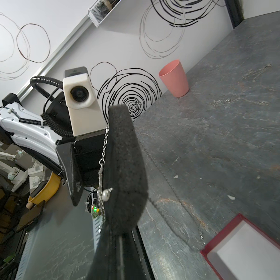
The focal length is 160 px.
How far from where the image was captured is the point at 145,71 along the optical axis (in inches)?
27.75

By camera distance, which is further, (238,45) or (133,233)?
(238,45)

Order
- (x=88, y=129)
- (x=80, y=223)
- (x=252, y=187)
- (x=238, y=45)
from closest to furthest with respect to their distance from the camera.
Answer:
(x=88, y=129)
(x=252, y=187)
(x=80, y=223)
(x=238, y=45)

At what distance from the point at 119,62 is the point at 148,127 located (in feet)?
0.95

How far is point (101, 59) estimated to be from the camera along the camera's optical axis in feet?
2.06

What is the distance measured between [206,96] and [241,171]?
0.27m

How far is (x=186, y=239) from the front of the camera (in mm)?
299

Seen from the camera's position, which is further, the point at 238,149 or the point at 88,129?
the point at 238,149

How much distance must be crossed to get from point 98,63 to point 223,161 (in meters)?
0.55

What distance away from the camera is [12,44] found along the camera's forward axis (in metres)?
0.50

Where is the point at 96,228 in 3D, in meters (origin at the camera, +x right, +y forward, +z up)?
(-0.121, 0.424, -0.231)

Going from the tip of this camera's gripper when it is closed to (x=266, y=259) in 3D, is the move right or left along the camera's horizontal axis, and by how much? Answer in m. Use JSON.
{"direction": "right", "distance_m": 0.179}

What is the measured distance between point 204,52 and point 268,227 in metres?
0.70

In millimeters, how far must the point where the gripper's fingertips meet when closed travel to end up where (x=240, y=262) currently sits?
244

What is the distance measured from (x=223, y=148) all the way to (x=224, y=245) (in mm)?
180

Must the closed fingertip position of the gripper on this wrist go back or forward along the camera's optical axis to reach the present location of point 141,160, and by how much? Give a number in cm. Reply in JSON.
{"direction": "back", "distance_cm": 2.1}

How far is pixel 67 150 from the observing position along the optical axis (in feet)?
0.59

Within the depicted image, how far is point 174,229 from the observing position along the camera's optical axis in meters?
0.32

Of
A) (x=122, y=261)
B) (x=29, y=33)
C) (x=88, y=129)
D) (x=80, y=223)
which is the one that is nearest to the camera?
(x=122, y=261)

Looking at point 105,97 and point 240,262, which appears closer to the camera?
point 240,262

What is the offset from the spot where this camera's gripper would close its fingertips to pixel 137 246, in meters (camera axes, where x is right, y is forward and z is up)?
(0.008, 0.243, -0.160)

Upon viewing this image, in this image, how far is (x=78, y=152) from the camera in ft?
0.66

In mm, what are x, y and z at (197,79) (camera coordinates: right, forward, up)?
(203, 614, 208)

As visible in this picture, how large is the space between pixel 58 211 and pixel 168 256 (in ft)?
1.63

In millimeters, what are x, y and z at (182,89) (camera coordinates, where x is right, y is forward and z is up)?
(144, 581, 164)

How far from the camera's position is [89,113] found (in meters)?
0.20

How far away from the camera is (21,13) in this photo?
47.9 centimetres
